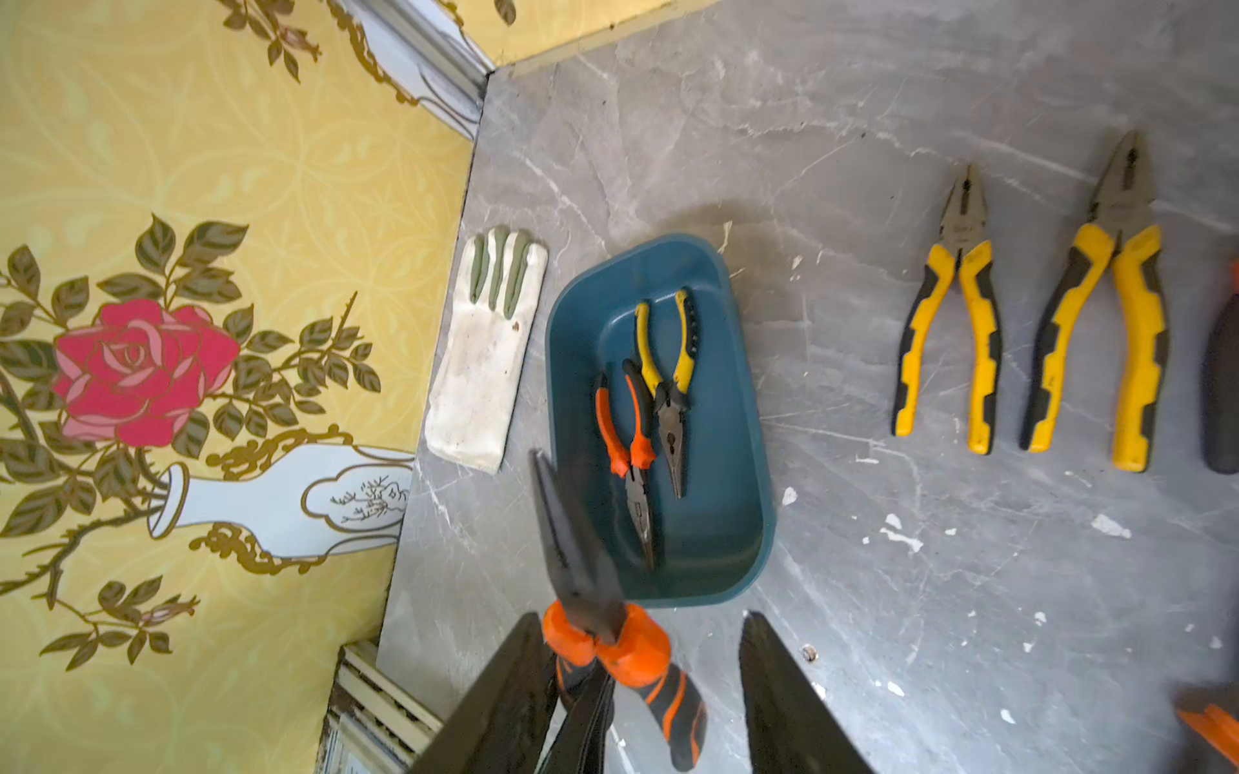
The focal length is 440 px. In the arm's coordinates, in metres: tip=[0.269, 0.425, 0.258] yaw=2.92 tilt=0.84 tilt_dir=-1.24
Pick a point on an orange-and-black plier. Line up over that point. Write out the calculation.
Orange-and-black plier: pixel (630, 466)
Spot straight below the gripper: (816, 540)
Offset right in the picture ≈ -0.140 m
Offset up in the picture ≈ 0.051 m
Picture right, in the arm's axes = (cos(yaw), sin(yaw)) = (cos(2.92), sin(2.92)) = (-0.976, 0.220)
Picture up, in the arm's axes = (-sin(yaw), cos(yaw)) = (-0.220, -0.976)
Move = offset right × picture right + offset up × picture up = -0.140 × (-0.976, 0.220) + 0.051 × (-0.220, -0.976) = (0.125, -0.081) m
Target = tip + move = (0.269, 0.425) + (0.125, -0.081) = (0.394, 0.344) m
Length of the move = √(0.125² + (-0.081)²) = 0.149 m
Already lined up (within 0.02 m)? 0.149 ≥ 0.02, so no
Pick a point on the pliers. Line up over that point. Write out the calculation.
Pliers: pixel (961, 253)
Spot straight below the gripper: (816, 540)
Offset right in the picture ≈ 0.102 m
Offset up in the picture ≈ 0.170 m
Picture right, in the arm's axes = (cos(yaw), sin(yaw)) = (cos(2.92), sin(2.92)) = (-0.976, 0.220)
Picture up, in the arm's axes = (-sin(yaw), cos(yaw)) = (-0.220, -0.976)
Move = offset right × picture right + offset up × picture up = 0.102 × (-0.976, 0.220) + 0.170 × (-0.220, -0.976) = (-0.137, -0.143) m
Target = tip + move = (0.269, 0.425) + (-0.137, -0.143) = (0.132, 0.282) m
Length of the move = √((-0.137)² + (-0.143)²) = 0.198 m
Already lined up (within 0.02 m)? 0.198 ≥ 0.02, so no
